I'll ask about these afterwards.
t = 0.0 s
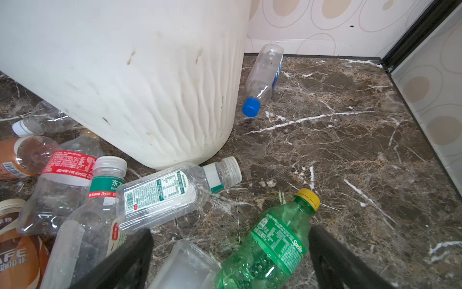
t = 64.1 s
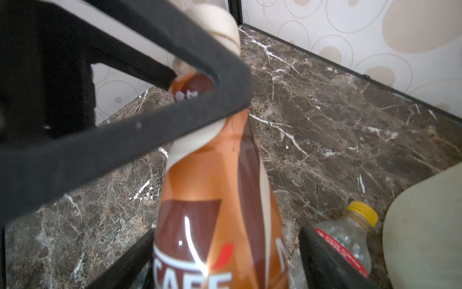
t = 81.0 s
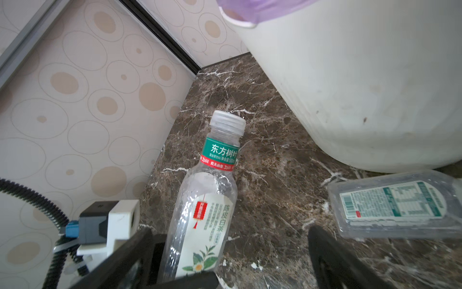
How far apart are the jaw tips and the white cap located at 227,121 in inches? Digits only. 4.2
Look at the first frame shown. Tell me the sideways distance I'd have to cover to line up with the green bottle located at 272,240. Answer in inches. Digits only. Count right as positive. 1.9
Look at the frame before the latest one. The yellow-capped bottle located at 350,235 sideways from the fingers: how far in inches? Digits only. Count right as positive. 5.3
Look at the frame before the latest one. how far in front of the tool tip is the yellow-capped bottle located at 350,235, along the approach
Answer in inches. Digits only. 2.1
